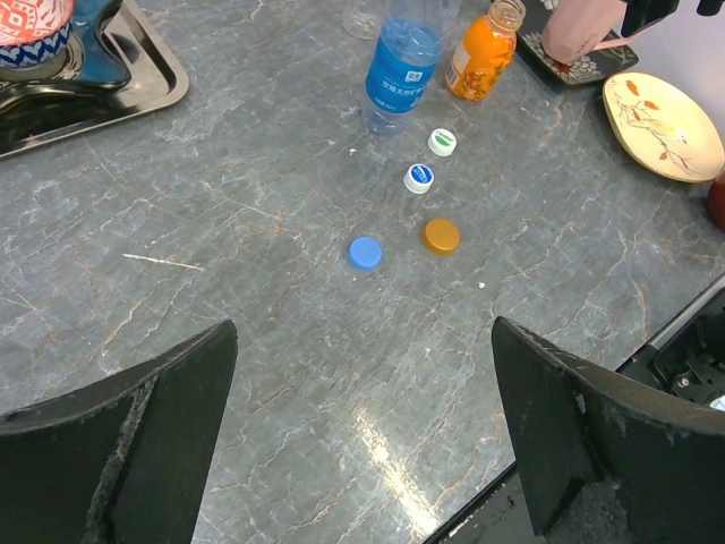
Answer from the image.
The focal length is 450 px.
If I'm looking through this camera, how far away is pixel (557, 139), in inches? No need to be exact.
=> 23 inches.
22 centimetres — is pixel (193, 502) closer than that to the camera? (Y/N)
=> Y.
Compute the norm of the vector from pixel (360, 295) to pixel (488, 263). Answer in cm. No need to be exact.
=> approx 15 centimetres
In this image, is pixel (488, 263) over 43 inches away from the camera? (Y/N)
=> N.
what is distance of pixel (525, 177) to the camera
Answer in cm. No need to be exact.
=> Close to 55 centimetres.
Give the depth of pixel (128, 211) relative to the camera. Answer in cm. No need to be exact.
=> About 40 centimetres from the camera.
